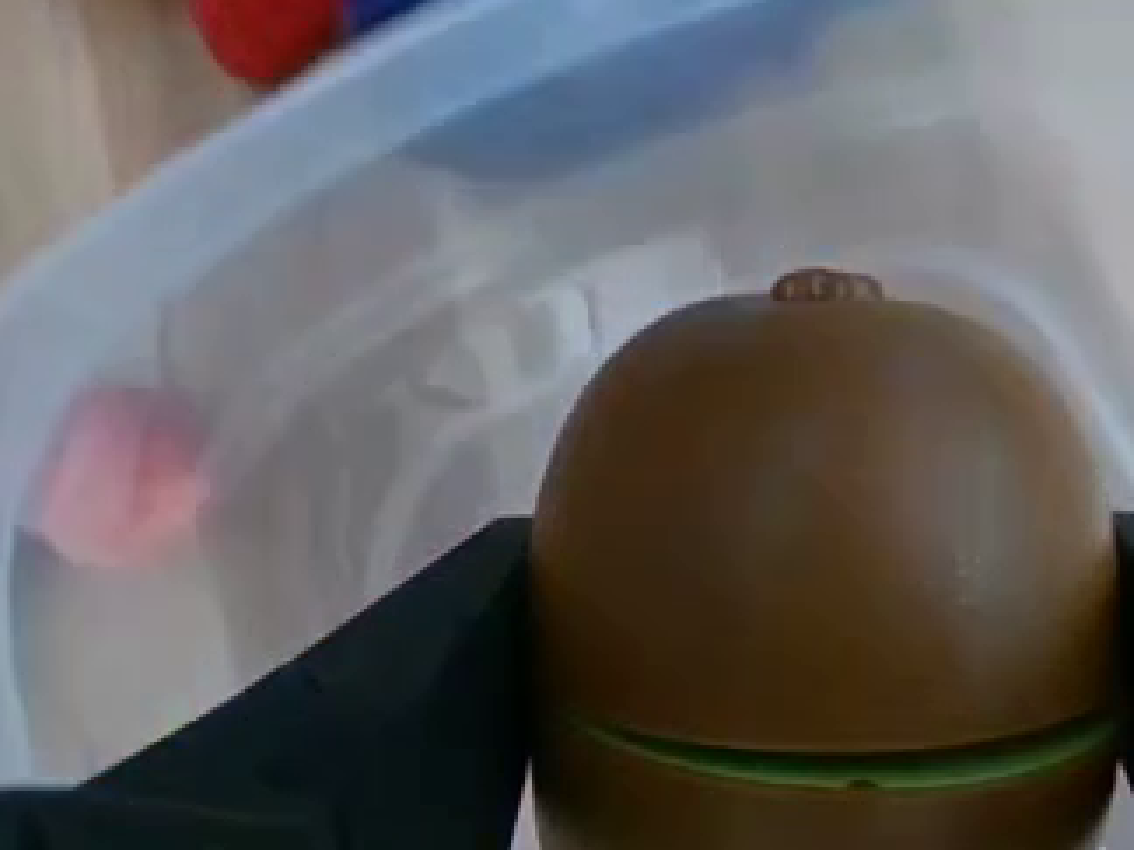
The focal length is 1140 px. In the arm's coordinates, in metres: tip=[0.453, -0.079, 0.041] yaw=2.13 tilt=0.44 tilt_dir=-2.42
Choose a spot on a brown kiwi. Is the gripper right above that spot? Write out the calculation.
Brown kiwi: pixel (827, 599)
Spot straight below the gripper: (834, 569)
Offset right in the image ≈ -0.001 m
Offset up in the image ≈ 0.001 m
Image right, in the arm's axes = (cos(yaw), sin(yaw)) = (cos(2.13), sin(2.13)) = (-0.531, 0.848)
Image up, in the arm's axes = (-sin(yaw), cos(yaw)) = (-0.848, -0.531)
Move = offset right · image right + offset up · image up = -0.001 · (-0.531, 0.848) + 0.001 · (-0.848, -0.531) = (0.000, -0.001) m
Goal = tip + move = (0.453, -0.079) + (0.000, -0.001) = (0.453, -0.080) m
Distance to move = √(0.000² + (-0.001)²) = 0.001 m
Lined up (within 0.02 m)? 0.001 < 0.02, so yes
